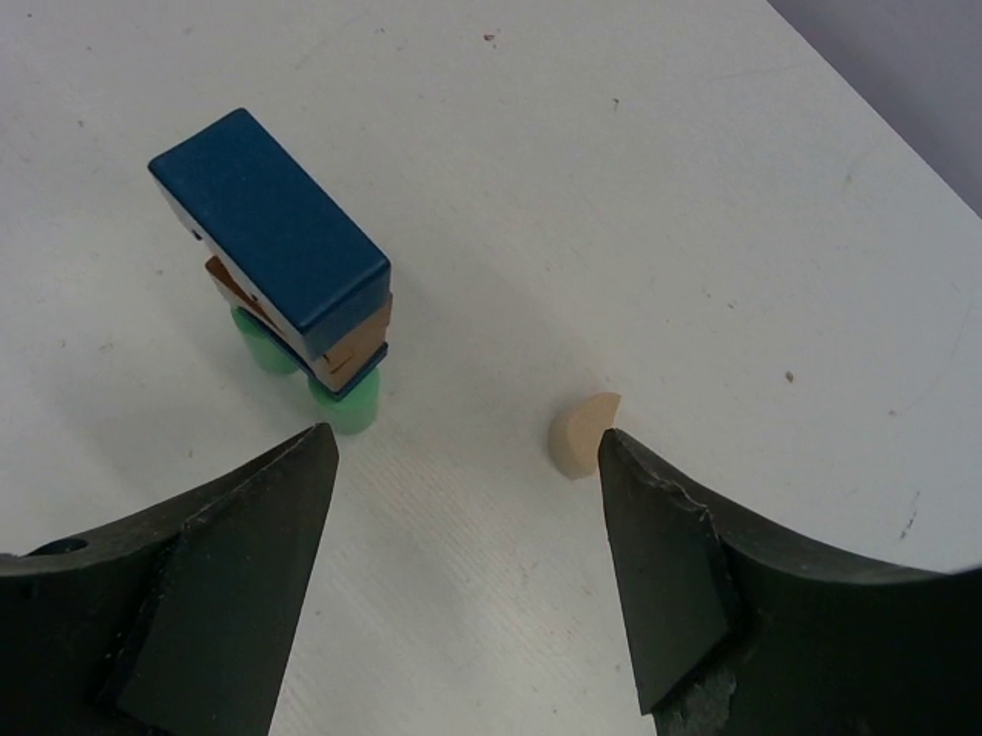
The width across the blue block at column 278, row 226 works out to 30 mm.
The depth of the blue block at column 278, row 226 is 150 mm.
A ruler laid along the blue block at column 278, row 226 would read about 63 mm.
